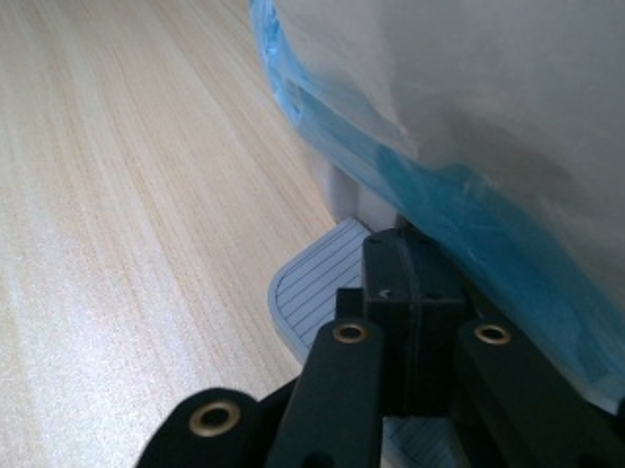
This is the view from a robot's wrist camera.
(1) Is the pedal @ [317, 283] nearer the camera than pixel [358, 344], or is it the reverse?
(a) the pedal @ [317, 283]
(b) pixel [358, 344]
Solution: (b)
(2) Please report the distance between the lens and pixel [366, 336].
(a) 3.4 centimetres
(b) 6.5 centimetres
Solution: (b)
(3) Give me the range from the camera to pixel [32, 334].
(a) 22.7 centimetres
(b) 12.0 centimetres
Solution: (b)
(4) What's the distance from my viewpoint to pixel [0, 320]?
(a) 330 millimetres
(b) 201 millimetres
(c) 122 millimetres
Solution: (c)
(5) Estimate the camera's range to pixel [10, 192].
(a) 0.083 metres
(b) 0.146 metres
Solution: (b)
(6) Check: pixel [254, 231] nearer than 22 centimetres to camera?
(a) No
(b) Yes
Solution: (b)
